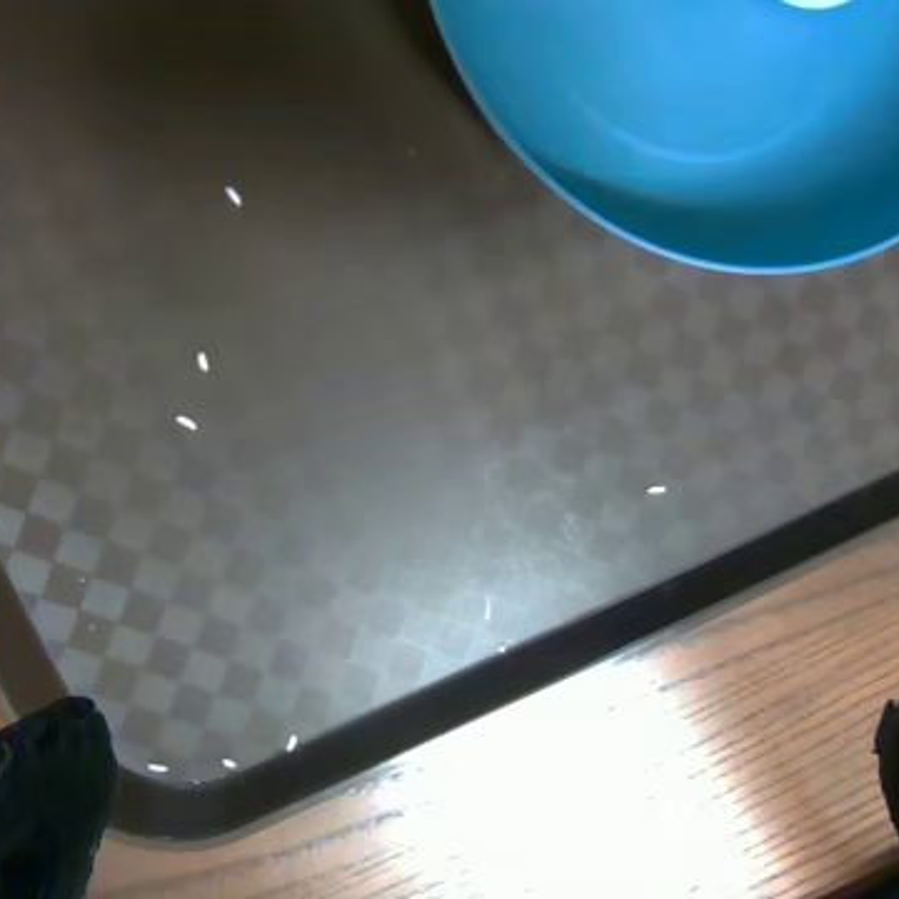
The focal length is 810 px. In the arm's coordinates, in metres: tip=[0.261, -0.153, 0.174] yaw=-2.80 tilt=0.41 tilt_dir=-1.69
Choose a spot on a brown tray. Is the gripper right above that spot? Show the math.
Brown tray: pixel (338, 445)
Spot straight below the gripper: (387, 504)
Gap right in the image ~ -0.016 m
Gap up in the image ~ 0.020 m
Image right, in the arm's axes = (cos(yaw), sin(yaw)) = (cos(-2.80), sin(-2.80)) = (-0.942, -0.335)
Image up, in the arm's axes = (-sin(yaw), cos(yaw)) = (0.335, -0.942)
Move = gap right * image right + gap up * image up = -0.016 * (-0.942, -0.335) + 0.020 * (0.335, -0.942) = (0.022, -0.013) m
Goal = tip + move = (0.261, -0.153) + (0.022, -0.013) = (0.283, -0.166) m
Distance to move = sqrt(0.022**2 + (-0.013)**2) = 0.026 m
Lined up (within 0.02 m)? 0.026 >= 0.02, so no
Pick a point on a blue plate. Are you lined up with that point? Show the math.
Blue plate: pixel (765, 133)
Spot straight below the gripper: (387, 504)
Gap right in the image ~ 0.129 m
Gap up in the image ~ 0.127 m
Image right, in the arm's axes = (cos(yaw), sin(yaw)) = (cos(-2.80), sin(-2.80)) = (-0.942, -0.335)
Image up, in the arm's axes = (-sin(yaw), cos(yaw)) = (0.335, -0.942)
Move = gap right * image right + gap up * image up = 0.129 * (-0.942, -0.335) + 0.127 * (0.335, -0.942) = (-0.079, -0.163) m
Goal = tip + move = (0.261, -0.153) + (-0.079, -0.163) = (0.182, -0.316) m
Distance to move = sqrt((-0.079)**2 + (-0.163)**2) = 0.181 m
Lined up (within 0.02 m)? 0.181 >= 0.02, so no
